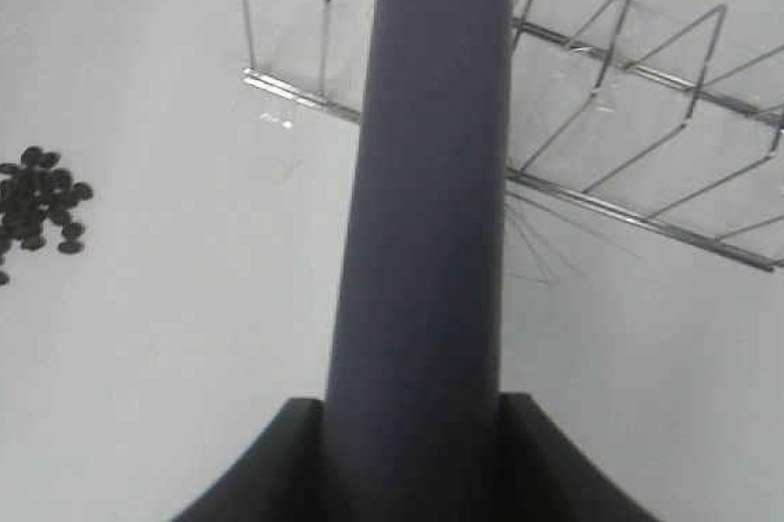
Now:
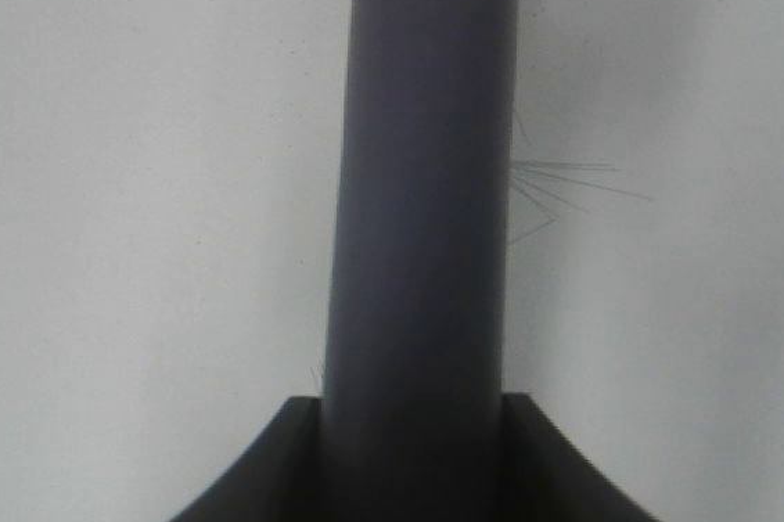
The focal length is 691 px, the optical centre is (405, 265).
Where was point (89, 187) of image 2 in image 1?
hidden
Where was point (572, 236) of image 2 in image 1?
[662, 420]
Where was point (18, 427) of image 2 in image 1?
hidden
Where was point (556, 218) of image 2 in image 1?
[653, 407]
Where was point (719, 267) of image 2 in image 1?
[751, 459]
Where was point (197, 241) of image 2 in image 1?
hidden
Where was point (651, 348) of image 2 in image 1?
[705, 506]
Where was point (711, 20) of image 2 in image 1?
[754, 306]
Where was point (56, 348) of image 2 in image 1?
hidden
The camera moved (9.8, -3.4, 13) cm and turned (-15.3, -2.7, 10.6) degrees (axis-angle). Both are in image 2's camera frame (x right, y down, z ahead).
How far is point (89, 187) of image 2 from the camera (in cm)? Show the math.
Match in image 1: hidden, so can't triangulate
Estimated depth ≈ 21.5 cm
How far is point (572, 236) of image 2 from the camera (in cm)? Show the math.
Match in image 1: (662, 420)
Lens distortion: small
Corrected for the turn = (662, 420) rotated by (15.3, 2.7, -10.6) degrees = (703, 182)
Parallax in x = 703 - 572 = 131 px
Pixels from centre = 703 - 405 = 298 px
Depth = (focal length · move right - pixels from centre · move ahead) / parallax = (691 · 9.8 - 298 · 13) / 131 = (6771.8 - 3874) / 131 = 2897.8 / 131 = 22.1 cm
